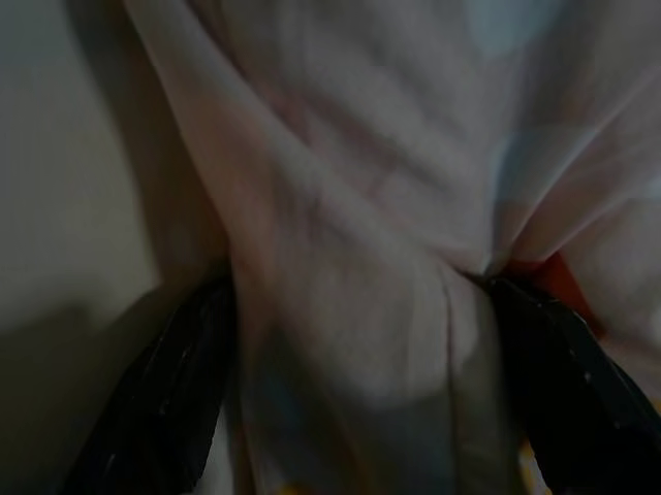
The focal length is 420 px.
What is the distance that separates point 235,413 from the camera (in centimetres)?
9.5

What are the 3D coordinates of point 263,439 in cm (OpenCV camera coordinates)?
(-1.5, 4.2, 9.1)

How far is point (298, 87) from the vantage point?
0.071 meters

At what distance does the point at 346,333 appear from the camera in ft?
0.251

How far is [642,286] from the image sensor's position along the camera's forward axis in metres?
0.087

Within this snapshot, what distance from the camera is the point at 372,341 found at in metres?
0.078

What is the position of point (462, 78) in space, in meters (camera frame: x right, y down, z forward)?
(0.023, -0.030, 0.076)

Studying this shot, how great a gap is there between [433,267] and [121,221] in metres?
0.067

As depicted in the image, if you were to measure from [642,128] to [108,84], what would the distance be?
9.7 centimetres

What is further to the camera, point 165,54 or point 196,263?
point 196,263

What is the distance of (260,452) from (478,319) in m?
0.055

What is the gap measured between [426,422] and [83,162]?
0.281 ft

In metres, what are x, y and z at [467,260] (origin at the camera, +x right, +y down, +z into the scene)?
(0.029, 0.003, 0.091)

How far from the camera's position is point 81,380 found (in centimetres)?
8.2

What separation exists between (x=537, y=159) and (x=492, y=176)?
0.011 m

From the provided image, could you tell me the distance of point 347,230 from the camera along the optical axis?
0.077 metres

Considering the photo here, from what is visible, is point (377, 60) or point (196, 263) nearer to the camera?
point (377, 60)

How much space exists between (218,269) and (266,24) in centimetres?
5.3

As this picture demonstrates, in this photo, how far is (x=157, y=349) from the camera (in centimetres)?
7.9

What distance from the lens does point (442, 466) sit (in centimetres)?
8.8
